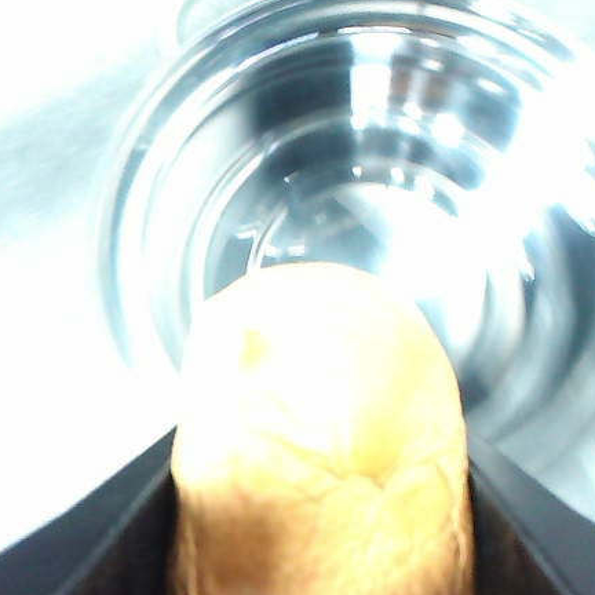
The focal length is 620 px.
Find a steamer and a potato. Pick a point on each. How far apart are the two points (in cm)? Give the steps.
Steamer: at (416, 208), depth ≈ 34.0 cm
Potato: at (317, 442), depth ≈ 8.6 cm
Difference in the image plane ≈ 8.5 cm
Depth difference = 34.0 − 8.6 = 25.4 cm
Distance = √(difference in the image plane² + depth difference²) = √(8.5² + 25.4²) = 26.8 cm
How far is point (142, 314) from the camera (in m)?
0.27
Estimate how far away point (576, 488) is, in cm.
35.2
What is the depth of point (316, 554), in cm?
8.2
